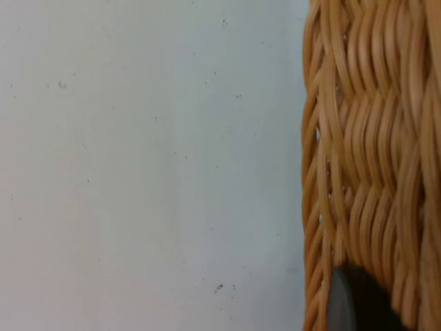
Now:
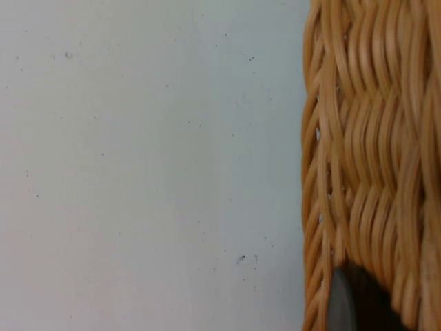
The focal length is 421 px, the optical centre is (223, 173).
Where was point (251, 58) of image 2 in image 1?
[237, 95]
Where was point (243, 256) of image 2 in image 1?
[221, 285]
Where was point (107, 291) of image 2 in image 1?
[84, 317]
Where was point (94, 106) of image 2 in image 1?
[84, 134]
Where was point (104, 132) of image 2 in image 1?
[91, 160]
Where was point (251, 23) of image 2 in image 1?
[239, 62]
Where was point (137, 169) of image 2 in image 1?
[121, 196]
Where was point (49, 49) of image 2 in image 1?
[44, 78]
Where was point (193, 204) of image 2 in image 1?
[175, 232]
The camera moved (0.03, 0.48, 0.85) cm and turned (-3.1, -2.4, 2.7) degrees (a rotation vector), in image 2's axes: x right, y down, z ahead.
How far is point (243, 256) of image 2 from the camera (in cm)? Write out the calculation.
In image 1: (221, 285)
Lens distortion: small
Without the rotation = (221, 285) rotated by (3.1, 2.4, -2.7) degrees = (243, 261)
Parallax in y = 261 - 256 = 5 px, too small to triangulate
Depth by eye ≈ 26.0 cm
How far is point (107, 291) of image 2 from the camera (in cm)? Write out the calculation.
In image 1: (84, 317)
Lens distortion: small
Without the rotation = (84, 317) rotated by (3.1, 2.4, -2.7) degrees = (112, 296)
Parallax in x = 112 - 107 = 5 px, too small to triangulate
Depth by eye ≈ 21.3 cm
